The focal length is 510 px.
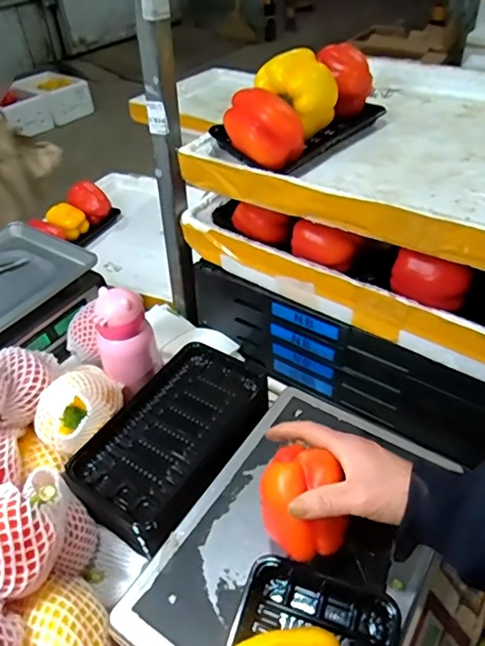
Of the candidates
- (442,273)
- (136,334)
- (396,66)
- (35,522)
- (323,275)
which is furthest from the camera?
(396,66)

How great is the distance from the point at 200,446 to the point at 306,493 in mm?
223

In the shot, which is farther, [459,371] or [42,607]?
[459,371]

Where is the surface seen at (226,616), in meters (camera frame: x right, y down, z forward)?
(-0.015, 0.264, 0.458)

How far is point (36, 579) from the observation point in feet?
1.52

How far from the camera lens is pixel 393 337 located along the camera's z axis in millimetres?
592

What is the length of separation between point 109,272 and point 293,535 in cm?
81.3

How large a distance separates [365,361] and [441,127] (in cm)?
34.6

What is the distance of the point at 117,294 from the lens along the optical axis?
0.66 meters

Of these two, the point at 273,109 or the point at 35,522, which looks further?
the point at 273,109

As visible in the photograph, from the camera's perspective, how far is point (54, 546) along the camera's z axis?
18.83 inches

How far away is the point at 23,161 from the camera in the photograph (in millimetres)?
1476

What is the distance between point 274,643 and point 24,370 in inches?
16.28

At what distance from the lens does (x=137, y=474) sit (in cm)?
58.3

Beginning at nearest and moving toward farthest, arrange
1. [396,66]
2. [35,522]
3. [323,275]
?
[35,522], [323,275], [396,66]

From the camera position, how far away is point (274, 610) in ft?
1.47

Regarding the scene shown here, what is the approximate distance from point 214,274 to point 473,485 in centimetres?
45.0

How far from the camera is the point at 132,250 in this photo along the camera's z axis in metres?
1.19

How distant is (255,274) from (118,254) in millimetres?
586

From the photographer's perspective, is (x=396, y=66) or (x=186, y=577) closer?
(x=186, y=577)

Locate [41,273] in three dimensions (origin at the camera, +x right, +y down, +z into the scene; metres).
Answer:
(-0.335, -0.083, 0.850)

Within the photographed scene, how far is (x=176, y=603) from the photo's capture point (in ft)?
1.53

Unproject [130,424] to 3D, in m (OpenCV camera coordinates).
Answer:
(-0.139, 0.126, 0.634)
